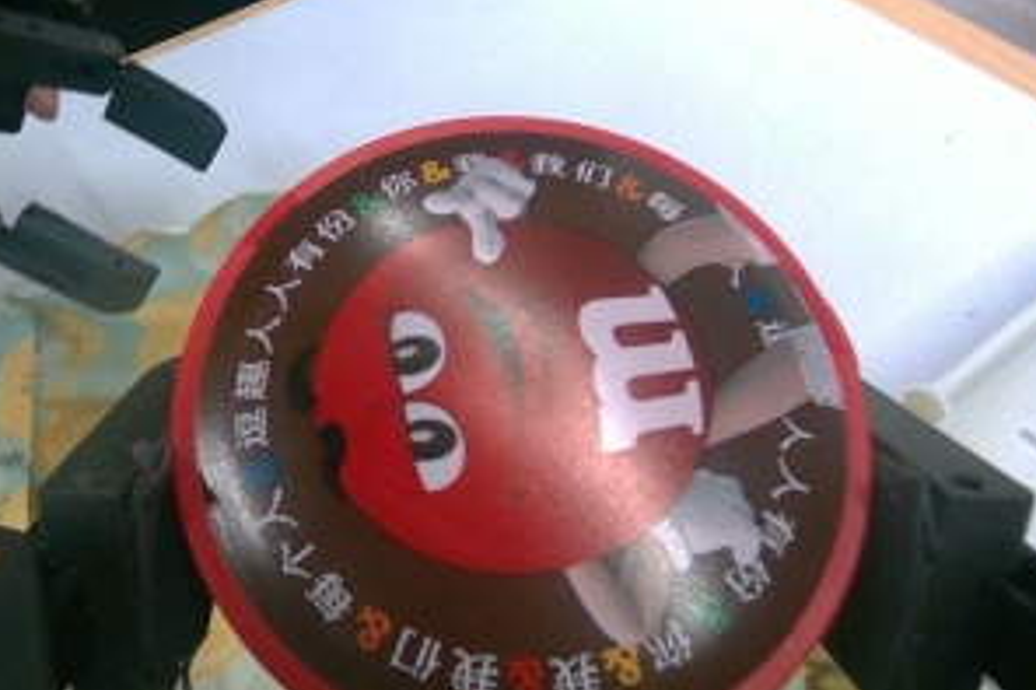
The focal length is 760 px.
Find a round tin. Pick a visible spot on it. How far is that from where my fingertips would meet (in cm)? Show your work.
Where the fingertips would meet: at (485, 397), depth ≈ 11.2 cm
Round tin: at (519, 436), depth ≈ 7.4 cm
Ahead = object depth - fingertip depth = 7.4 - 11.2 = -3.8 cm
Right of the fingertips ≈ 0.0 cm
Down from the fingertips ≈ 0.2 cm
Distance = √(ahead² + right² + down²) = √((-3.8)² + 0.0² + 0.2²) = 3.8 cm
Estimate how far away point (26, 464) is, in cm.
22.5
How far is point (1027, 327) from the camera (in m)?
0.24
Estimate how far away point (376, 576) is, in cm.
7.0
